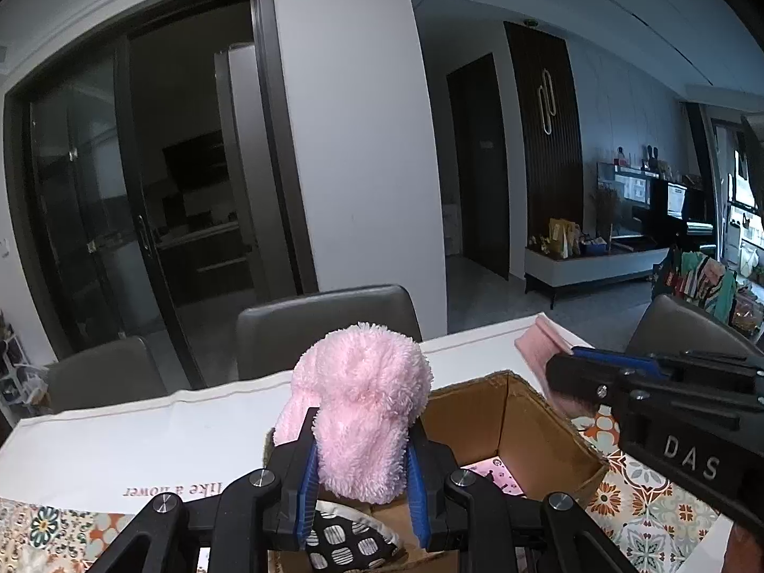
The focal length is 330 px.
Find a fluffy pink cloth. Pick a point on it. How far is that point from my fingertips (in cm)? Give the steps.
Where the fingertips would meet: at (360, 419), depth ≈ 13.1 cm
Fluffy pink cloth: at (366, 376), depth ≈ 8.4 cm
Forward = object depth - fingertip depth = 8.4 - 13.1 = -4.7 cm
Right of the fingertips ≈ 0.2 cm
Down from the fingertips ≈ -2.4 cm
Total distance = sqrt(forward^2 + right^2 + down^2) = sqrt((-4.7)^2 + 0.2^2 + (-2.4)^2) = 5.3 cm
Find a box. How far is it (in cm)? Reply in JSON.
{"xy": [493, 415], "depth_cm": 30.5}
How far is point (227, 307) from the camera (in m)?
2.934
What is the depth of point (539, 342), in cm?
13.9
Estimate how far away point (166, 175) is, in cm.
268.7
